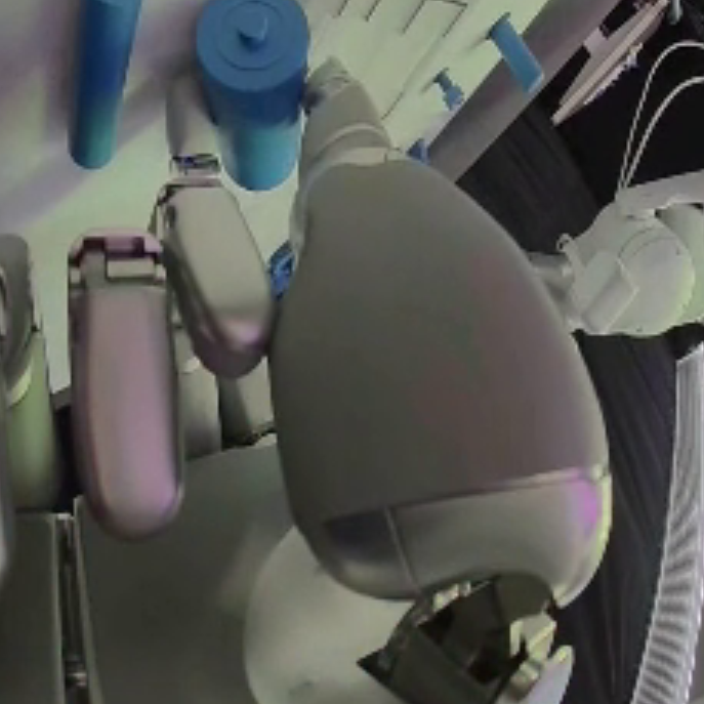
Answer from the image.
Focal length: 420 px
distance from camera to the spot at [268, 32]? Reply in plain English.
The distance between the camera and the spot at [268, 32] comes out to 3.5 inches.
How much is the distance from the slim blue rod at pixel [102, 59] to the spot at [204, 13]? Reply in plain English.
The Euclidean distance from the slim blue rod at pixel [102, 59] to the spot at [204, 13] measures 1.3 inches.
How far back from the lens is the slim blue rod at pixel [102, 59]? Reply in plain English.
From the look of it, the slim blue rod at pixel [102, 59] is 2.7 inches from the camera.
